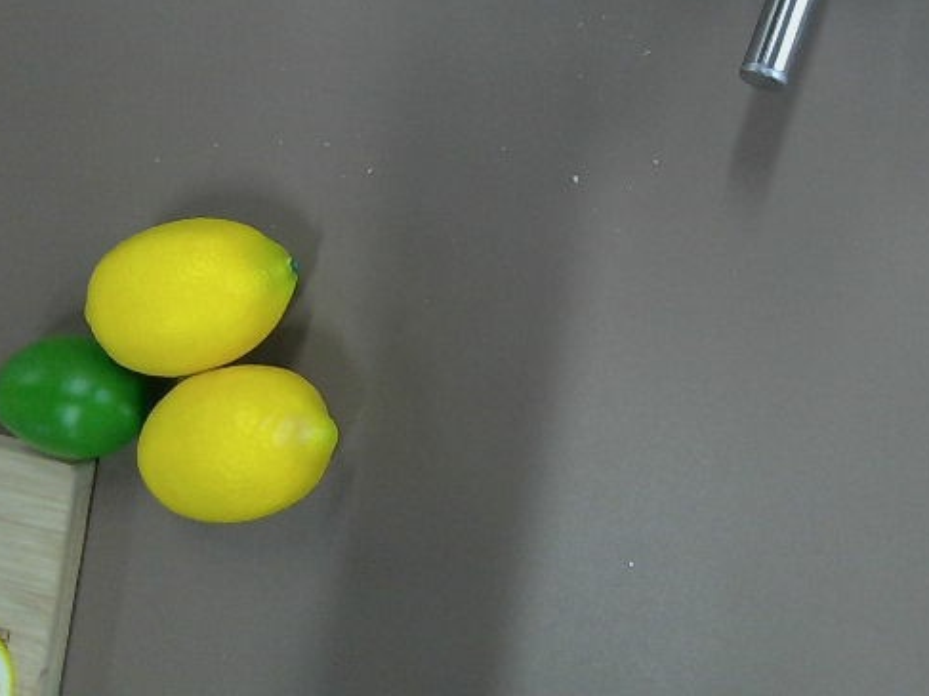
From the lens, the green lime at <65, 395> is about 381 millimetres away.
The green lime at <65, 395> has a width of 63 millimetres.
